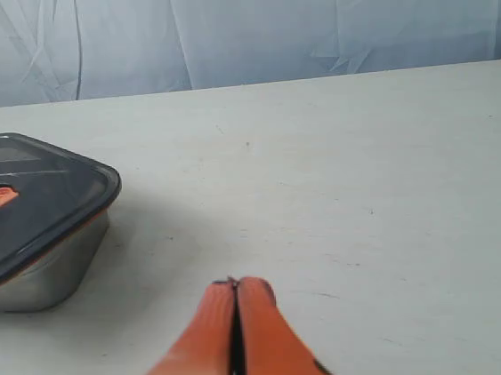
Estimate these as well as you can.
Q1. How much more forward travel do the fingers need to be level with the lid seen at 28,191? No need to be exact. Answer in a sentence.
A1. The remaining forward travel before the fingers are even with the lid seen at 28,191 is 24 cm.

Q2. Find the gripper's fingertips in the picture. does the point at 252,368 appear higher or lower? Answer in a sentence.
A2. In the picture, the point at 252,368 appears lower than the gripper's fingertips.

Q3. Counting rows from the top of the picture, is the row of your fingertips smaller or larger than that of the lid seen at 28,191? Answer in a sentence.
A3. The row number is larger for the fingertips.

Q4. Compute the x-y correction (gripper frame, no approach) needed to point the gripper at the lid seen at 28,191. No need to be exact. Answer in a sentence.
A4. The in-plane displacement from the gripper axis to the lid seen at 28,191 amounts to 17 cm left and 5 cm down.

